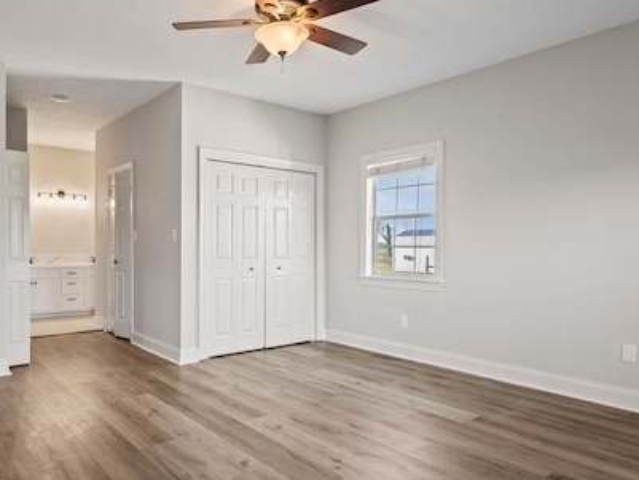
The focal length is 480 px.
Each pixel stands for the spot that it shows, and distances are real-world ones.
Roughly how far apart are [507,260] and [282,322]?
2.53 meters

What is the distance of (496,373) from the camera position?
434 cm

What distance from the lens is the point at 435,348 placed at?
15.7 feet

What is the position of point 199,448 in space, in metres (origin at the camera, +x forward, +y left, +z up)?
(2.70, 0.70, -1.22)

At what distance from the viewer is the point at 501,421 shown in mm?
3312

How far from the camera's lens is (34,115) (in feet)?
18.7

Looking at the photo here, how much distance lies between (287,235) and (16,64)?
124 inches

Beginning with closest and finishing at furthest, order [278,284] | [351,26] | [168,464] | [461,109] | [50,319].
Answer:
[168,464] < [351,26] < [461,109] < [278,284] < [50,319]

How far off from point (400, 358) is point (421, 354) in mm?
249

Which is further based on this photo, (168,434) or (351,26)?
(351,26)

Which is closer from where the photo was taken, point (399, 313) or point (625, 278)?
point (625, 278)

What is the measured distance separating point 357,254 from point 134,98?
304 centimetres

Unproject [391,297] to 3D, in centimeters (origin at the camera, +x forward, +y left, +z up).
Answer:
(523, -76, -62)

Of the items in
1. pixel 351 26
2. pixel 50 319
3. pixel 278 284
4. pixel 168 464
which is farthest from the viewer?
pixel 50 319

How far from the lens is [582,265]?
3.90 metres

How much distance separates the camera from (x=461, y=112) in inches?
184

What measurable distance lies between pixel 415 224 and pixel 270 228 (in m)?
1.60

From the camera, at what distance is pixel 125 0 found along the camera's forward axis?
310cm

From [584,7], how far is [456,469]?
308cm

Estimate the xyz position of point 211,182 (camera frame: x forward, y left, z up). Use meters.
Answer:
(4.90, 1.14, 0.59)

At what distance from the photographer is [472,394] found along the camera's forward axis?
3.89m

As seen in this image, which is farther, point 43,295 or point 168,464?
point 43,295

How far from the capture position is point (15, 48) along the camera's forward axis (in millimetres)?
3745
